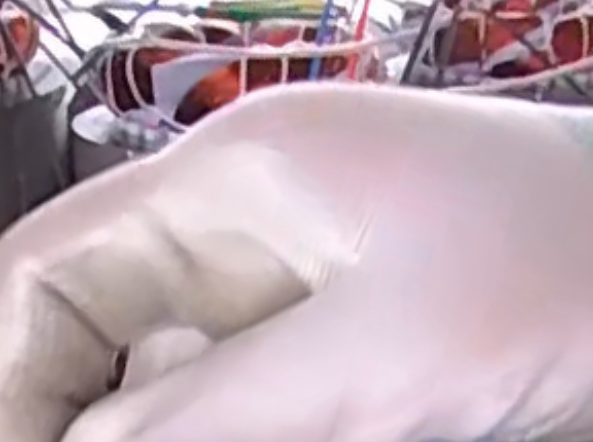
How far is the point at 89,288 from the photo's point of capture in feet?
0.58

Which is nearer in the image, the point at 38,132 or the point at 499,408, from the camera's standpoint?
the point at 499,408

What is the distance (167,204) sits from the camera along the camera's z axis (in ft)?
0.58

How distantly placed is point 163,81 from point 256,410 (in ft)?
1.28

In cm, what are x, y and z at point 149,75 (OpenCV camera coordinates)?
(-6.5, -6.4, 53.4)

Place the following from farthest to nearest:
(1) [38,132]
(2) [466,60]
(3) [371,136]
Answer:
(2) [466,60], (1) [38,132], (3) [371,136]

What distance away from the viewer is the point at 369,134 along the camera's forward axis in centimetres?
18.1

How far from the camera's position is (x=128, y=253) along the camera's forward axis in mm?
175

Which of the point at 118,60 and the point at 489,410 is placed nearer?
the point at 489,410

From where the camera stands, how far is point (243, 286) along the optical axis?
177 millimetres

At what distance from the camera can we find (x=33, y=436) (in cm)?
17.1

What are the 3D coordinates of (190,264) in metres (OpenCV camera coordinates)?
(-0.016, 0.006, 0.176)

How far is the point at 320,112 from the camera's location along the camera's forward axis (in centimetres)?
18.1

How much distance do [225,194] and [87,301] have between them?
0.03 m

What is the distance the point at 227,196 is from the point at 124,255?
0.02m

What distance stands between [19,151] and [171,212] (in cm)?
48.8

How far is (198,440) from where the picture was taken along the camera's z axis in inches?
6.20

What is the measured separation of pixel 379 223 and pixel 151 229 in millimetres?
34

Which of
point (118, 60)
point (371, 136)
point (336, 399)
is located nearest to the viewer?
point (336, 399)

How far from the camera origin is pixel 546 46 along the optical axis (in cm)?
70.0

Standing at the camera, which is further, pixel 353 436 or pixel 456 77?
pixel 456 77

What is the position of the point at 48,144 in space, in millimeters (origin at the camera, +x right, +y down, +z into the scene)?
(-133, -40, 644)

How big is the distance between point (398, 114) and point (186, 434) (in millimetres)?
60
